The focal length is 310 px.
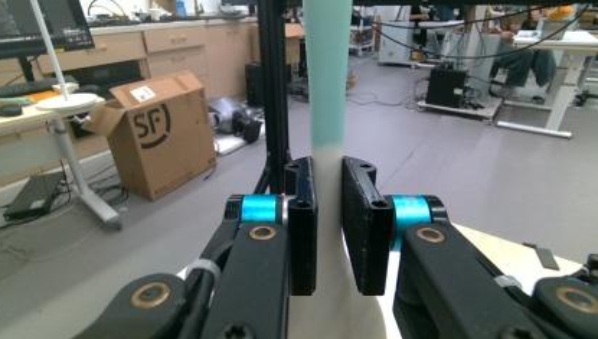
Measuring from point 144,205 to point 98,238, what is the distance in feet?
0.956

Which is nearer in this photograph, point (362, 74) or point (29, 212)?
point (29, 212)

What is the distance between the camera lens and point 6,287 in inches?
47.77

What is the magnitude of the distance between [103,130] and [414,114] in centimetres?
253.7

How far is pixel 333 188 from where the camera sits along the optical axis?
0.102m

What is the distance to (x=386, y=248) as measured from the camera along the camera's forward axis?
0.078 m

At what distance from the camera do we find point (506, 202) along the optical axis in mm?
1682

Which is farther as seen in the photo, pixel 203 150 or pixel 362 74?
pixel 362 74

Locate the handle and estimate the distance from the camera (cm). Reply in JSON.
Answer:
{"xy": [327, 69], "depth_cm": 9.2}

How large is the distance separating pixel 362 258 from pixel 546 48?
2.964m

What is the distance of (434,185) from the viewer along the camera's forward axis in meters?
1.852

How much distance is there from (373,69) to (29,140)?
4.440 meters

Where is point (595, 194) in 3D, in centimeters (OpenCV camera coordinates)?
(165.6, 13.7, 174.4)

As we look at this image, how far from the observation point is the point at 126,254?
4.469ft

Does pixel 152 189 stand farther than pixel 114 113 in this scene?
Yes

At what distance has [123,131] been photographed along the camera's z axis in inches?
62.82

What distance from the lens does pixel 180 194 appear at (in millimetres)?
1810

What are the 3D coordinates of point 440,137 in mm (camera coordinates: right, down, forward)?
(1115, -250, 2472)
